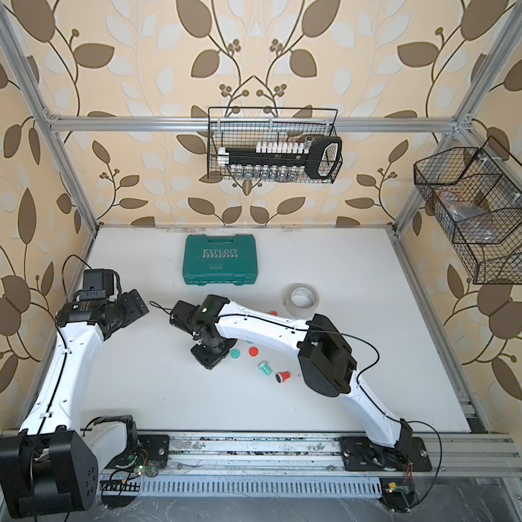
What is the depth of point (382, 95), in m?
0.880
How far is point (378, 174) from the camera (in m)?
1.082
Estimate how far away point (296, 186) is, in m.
1.137
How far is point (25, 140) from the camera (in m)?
0.878
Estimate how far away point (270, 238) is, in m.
1.190
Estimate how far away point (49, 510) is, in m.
0.405
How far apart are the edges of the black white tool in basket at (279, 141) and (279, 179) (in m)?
0.105
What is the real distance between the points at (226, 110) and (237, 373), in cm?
74.9
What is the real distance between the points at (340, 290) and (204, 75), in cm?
74.3
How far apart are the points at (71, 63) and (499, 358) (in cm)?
133.6
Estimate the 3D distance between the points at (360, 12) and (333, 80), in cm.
15.0
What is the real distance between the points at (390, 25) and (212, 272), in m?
0.789
